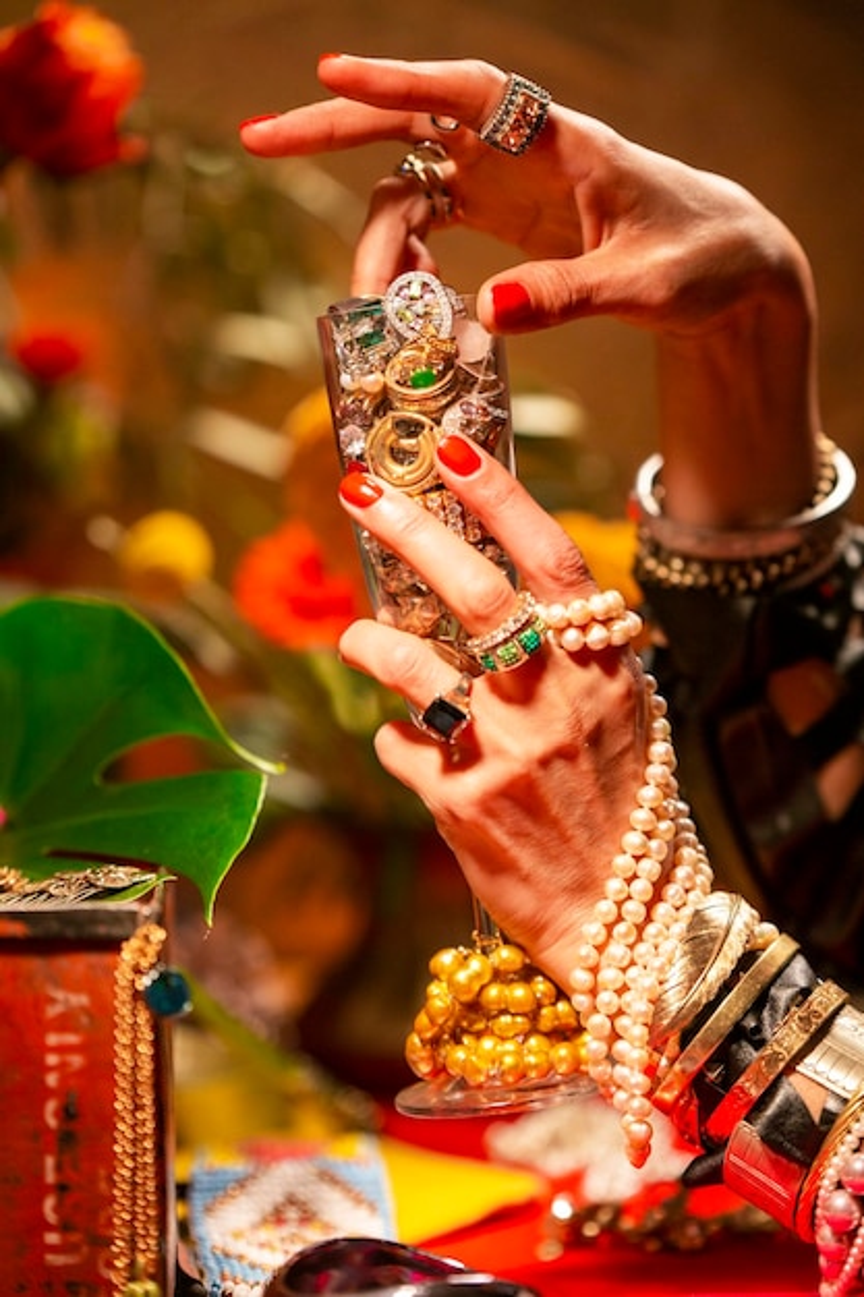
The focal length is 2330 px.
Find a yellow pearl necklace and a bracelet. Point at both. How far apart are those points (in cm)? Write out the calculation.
Yellow pearl necklace: at (494, 1020), depth: about 63.1 cm
Bracelet: at (746, 545), depth: about 75.2 cm
Difference in the image plane: about 15.9 cm
Depth difference = 75.2 - 63.1 = 12.1 cm
Distance = sqrt(difference in the image plane^2 + depth difference^2) = sqrt(15.9^2 + 12.1^2) = 20.0 cm
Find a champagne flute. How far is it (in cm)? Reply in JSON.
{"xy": [394, 440], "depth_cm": 60.7}
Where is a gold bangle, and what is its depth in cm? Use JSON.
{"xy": [724, 1022], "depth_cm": 59.9}
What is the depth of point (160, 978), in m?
0.580
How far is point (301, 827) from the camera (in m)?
0.967
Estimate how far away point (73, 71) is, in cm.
80.4
